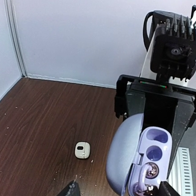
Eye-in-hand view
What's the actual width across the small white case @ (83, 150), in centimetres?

About 4.6 cm.

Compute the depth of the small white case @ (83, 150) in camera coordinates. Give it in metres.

About 0.428 m.

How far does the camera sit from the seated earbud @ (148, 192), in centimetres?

About 9.3 cm.

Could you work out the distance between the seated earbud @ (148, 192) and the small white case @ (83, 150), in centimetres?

About 36.1 cm.

